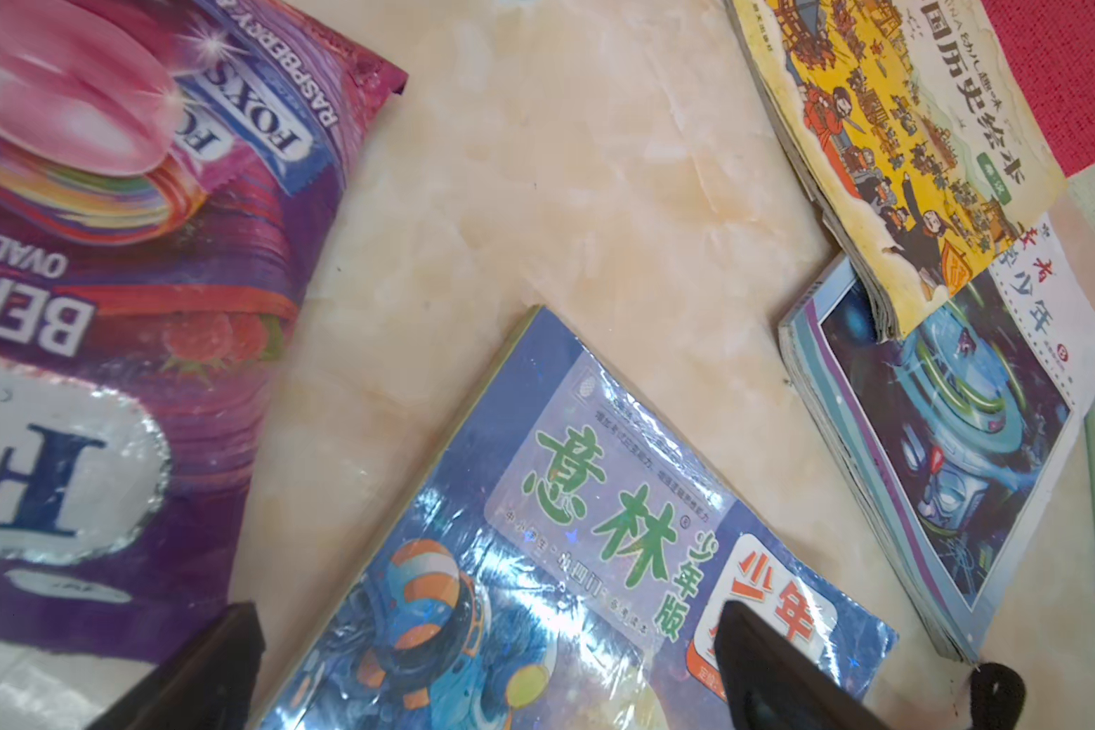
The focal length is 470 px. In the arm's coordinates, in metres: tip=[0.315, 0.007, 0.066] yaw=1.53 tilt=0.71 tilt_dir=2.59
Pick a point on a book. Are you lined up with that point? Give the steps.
Book: at (925, 164)
Spot straight below the gripper: (425, 559)
Offset right in the image ≈ 0.270 m
Offset up in the image ≈ 0.166 m
Image right, in the arm's axes = (cos(yaw), sin(yaw)) = (cos(1.53), sin(1.53)) = (0.041, 0.999)
Image up, in the arm's axes = (-sin(yaw), cos(yaw)) = (-0.999, 0.041)
Move = offset right * image right + offset up * image up = 0.270 * (0.041, 0.999) + 0.166 * (-0.999, 0.041) = (-0.155, 0.277) m
New position = tip + move = (0.315, 0.007) + (-0.155, 0.277) = (0.160, 0.284) m
Distance to move = sqrt((-0.155)^2 + 0.277^2) = 0.317 m
Lined up (within 0.02 m)? 0.317 >= 0.02, so no
